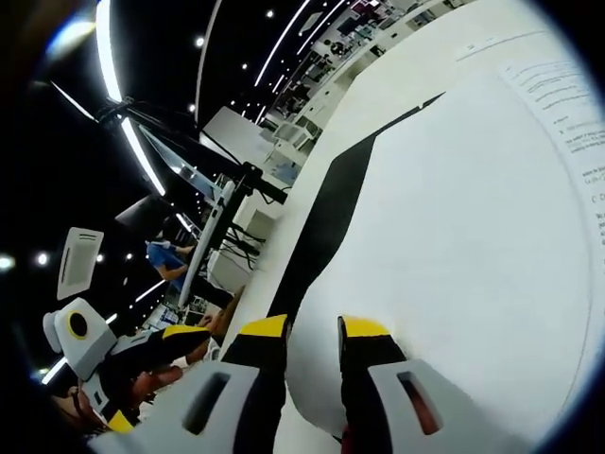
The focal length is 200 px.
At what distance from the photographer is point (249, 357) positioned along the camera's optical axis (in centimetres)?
6.4

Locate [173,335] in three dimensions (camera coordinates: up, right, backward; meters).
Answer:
(-0.088, -0.116, -0.123)

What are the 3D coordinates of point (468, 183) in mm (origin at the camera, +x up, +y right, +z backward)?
(29, 95, -90)

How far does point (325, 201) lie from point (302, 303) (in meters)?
0.14

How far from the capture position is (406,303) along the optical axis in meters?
0.10

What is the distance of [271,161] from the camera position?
3921 millimetres

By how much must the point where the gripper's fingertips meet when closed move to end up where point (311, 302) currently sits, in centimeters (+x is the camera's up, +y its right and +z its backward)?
(-0.3, -0.3, -5.0)

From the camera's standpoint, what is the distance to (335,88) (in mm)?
1911

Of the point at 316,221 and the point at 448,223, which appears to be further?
the point at 316,221

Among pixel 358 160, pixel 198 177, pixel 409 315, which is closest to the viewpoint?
pixel 409 315

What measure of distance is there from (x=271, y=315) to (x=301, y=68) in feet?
18.41

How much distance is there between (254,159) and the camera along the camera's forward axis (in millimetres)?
3956

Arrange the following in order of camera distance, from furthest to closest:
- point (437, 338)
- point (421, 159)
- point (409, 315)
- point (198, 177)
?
1. point (198, 177)
2. point (421, 159)
3. point (409, 315)
4. point (437, 338)

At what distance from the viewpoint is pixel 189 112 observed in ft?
9.59

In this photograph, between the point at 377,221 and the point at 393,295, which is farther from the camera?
the point at 377,221

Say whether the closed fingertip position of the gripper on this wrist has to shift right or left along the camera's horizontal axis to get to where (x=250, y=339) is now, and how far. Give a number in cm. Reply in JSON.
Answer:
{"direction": "left", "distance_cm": 3.1}

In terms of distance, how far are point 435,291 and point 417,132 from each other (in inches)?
6.00

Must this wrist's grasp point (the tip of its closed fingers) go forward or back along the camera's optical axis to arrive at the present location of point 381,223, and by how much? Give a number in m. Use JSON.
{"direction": "forward", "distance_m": 0.024}

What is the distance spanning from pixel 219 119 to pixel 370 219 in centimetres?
499.8

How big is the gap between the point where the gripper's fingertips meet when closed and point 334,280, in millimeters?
47

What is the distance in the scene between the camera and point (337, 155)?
1.088 feet

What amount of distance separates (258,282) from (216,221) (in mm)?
135

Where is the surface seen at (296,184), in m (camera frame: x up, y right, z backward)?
(0.112, -0.033, -0.472)

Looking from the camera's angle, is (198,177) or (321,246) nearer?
(321,246)

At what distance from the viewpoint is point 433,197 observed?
0.370 feet

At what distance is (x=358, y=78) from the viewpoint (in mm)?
627

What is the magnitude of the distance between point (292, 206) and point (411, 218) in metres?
0.30
